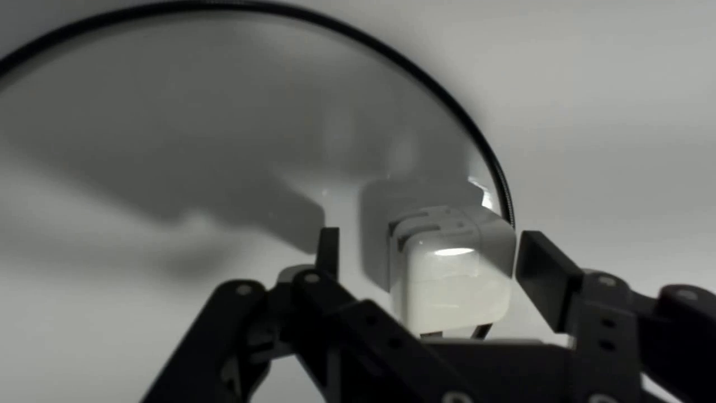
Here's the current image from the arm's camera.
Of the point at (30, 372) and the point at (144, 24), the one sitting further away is the point at (30, 372).
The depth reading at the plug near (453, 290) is 163 mm.
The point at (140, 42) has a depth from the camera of 138 mm.
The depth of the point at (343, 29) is 149 mm.
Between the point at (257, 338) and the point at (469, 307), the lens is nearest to the point at (257, 338).
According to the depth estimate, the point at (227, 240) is 170 mm from the camera.
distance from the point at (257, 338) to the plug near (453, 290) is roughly 84 mm
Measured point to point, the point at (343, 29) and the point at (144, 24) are 67 mm apart.
